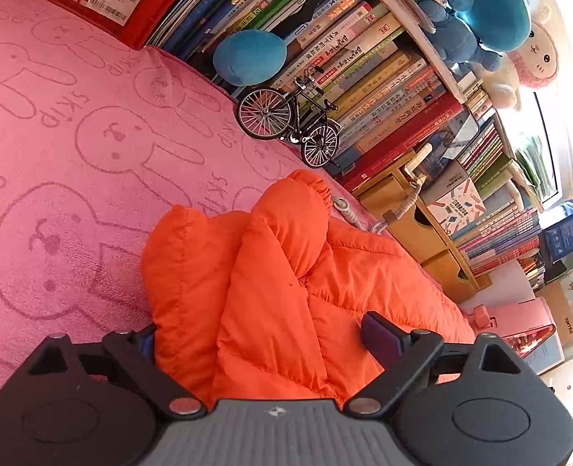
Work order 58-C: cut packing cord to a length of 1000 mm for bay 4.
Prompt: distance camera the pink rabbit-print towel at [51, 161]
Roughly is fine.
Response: 13 centimetres

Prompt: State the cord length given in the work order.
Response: The work order gives a cord length of 1000 mm.

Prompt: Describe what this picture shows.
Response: A black gripper is over a puffy orange-red quilted item on a pink surface with rabbit outlines, with a miniature bicycle, rows of books, a wooden drawer unit and plush toys beyond it.

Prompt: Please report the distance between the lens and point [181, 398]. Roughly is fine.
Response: 6 centimetres

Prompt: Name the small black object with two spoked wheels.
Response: A model bicycle

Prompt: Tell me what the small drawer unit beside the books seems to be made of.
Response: Light-coloured wood

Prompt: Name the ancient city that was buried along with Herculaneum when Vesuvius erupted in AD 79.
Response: The city was Pompeii.

